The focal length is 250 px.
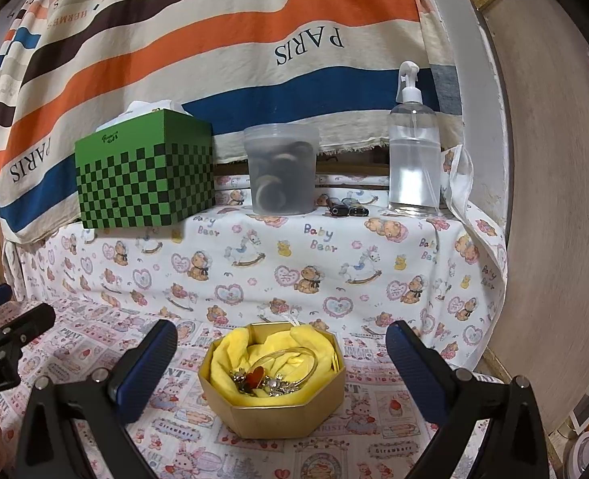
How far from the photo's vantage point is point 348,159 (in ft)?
1.383

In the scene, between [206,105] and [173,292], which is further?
[206,105]

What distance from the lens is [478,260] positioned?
0.249 meters

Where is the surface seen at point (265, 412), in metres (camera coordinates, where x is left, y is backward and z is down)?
(0.018, -0.134, 0.115)

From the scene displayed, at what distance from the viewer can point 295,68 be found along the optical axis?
28.9 cm

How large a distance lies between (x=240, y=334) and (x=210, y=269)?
0.095m

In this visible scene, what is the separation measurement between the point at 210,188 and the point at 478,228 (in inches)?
14.80

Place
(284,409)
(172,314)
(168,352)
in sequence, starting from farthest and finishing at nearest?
1. (172,314)
2. (284,409)
3. (168,352)

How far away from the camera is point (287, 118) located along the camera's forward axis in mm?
331

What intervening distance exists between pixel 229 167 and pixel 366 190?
21.8 cm

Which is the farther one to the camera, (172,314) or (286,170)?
(172,314)

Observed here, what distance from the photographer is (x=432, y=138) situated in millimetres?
260

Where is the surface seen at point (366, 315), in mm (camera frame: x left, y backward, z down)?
(-89, -281, 91)

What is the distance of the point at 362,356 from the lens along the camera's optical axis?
0.247 meters

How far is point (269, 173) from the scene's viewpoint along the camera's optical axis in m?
0.272

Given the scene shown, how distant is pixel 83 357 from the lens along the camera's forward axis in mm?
191

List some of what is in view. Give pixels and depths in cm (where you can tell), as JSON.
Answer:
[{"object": "clear bangle", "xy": [296, 357]}, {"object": "red heart charm", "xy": [258, 375], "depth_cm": 19.2}, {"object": "paler sheet", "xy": [325, 260], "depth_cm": 26.4}, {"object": "cloudy lidded tub", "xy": [282, 168], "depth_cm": 26.7}, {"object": "gold octagonal jewelry box", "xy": [271, 397]}, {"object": "printed tablecloth", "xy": [325, 462]}]

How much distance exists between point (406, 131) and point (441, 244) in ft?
0.486
